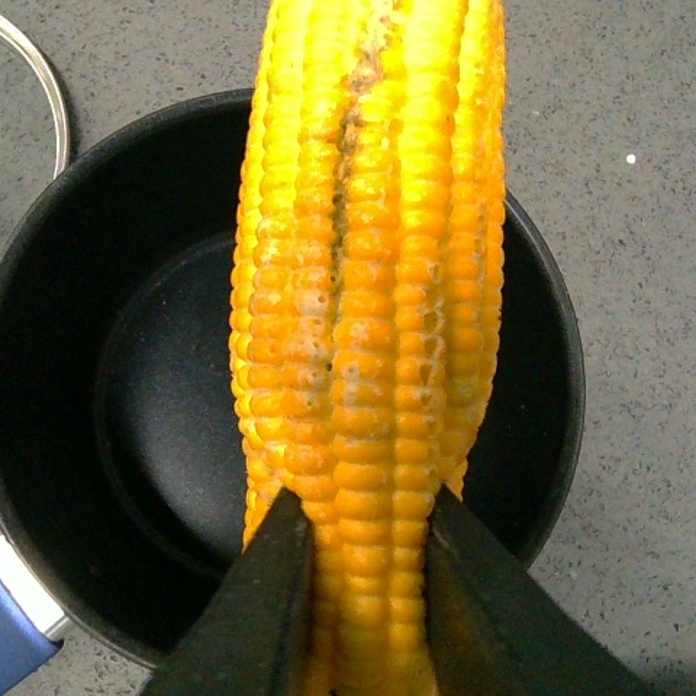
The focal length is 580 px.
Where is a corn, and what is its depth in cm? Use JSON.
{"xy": [370, 257], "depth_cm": 8.5}
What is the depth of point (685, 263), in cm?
25.8
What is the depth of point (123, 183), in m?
0.18
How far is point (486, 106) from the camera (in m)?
0.09
